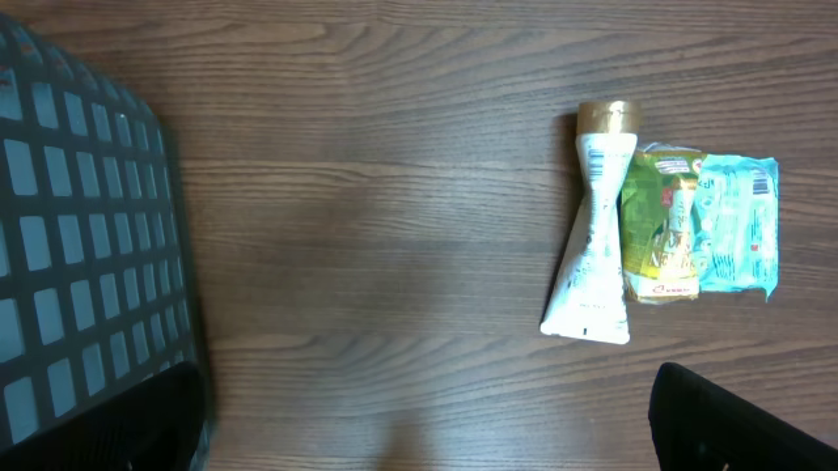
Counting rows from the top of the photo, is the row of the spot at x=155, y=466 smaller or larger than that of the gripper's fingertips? Larger
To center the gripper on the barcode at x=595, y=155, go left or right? Right
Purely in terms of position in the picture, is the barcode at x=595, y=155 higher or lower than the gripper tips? Higher
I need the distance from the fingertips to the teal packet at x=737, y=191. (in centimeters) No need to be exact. Approximately 40 centimeters
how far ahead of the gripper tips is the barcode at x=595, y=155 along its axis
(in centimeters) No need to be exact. Approximately 26 centimeters
